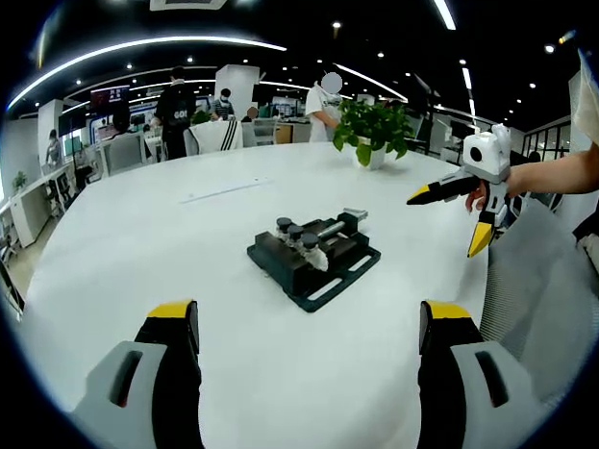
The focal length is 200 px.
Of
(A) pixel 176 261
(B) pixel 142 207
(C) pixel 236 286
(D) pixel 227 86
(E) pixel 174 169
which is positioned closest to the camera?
(C) pixel 236 286

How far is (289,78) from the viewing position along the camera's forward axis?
185.37 inches

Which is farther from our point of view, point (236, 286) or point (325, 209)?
point (325, 209)

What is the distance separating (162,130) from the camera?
1.688 meters

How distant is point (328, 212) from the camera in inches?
16.42

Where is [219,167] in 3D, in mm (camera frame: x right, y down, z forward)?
(-296, -207, 690)

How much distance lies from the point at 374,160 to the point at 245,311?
735 mm

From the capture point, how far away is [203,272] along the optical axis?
0.244 metres

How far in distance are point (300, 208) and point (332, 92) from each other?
1.534m

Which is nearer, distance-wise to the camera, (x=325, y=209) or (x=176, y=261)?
(x=176, y=261)

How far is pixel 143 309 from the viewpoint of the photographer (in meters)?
0.173

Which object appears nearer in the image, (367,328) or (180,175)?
(367,328)

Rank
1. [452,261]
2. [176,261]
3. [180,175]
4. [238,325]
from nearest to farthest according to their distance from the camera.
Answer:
1. [238,325]
2. [176,261]
3. [452,261]
4. [180,175]

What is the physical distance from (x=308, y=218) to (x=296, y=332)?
23.7cm

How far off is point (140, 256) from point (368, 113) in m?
0.807

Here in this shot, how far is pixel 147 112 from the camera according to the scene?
357.4cm

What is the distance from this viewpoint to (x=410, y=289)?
0.751 feet

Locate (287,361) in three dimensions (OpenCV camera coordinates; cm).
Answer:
(-1.2, 12.3, 15.3)

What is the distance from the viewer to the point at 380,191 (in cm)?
55.1

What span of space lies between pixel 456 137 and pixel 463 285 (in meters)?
5.954

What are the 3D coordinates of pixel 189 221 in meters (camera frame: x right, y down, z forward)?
(-0.212, -0.004, 0.354)

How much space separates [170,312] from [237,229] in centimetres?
27.3

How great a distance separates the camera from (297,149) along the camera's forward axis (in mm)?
1091
